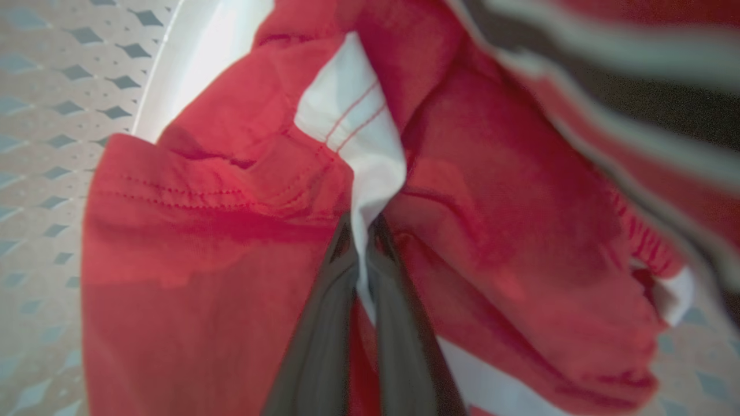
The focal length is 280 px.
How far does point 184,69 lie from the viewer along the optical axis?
0.366 ft

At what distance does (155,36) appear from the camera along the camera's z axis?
0.320ft

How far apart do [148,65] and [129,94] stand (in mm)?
13

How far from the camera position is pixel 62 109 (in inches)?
3.28

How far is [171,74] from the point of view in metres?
0.110

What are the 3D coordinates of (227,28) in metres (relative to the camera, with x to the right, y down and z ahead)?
(-0.058, -0.070, 0.112)

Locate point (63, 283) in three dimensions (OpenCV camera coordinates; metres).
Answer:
(-0.116, 0.032, 0.100)

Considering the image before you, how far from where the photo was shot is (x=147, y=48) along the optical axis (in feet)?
0.320

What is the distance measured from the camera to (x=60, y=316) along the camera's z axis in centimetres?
9.7

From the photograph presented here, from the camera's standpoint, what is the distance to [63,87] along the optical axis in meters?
0.081

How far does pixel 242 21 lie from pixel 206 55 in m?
0.020

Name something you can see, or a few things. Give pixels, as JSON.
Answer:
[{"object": "clothing", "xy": [231, 231]}]

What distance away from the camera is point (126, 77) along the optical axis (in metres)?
0.097

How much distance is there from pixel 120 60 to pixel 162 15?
0.022m
